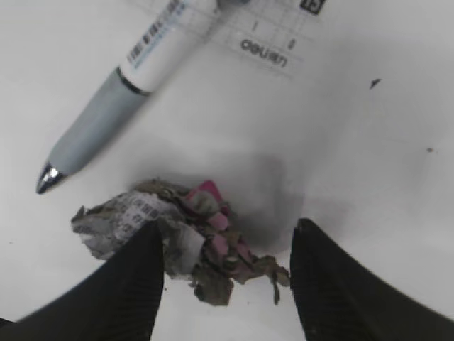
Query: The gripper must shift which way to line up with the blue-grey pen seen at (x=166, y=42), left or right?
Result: left
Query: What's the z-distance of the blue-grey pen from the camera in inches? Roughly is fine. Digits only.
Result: 4
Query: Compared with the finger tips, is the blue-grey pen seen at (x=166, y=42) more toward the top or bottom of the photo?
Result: top
